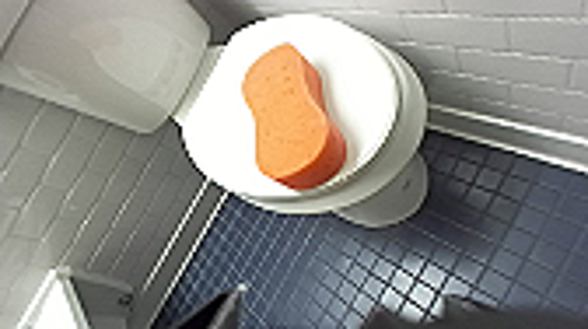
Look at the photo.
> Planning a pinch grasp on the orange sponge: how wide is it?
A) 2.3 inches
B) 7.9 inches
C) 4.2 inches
C)
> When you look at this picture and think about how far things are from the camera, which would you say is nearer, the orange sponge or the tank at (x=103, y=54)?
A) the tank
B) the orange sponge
B)
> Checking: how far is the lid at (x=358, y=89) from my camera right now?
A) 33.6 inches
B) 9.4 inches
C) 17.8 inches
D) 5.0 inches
C)
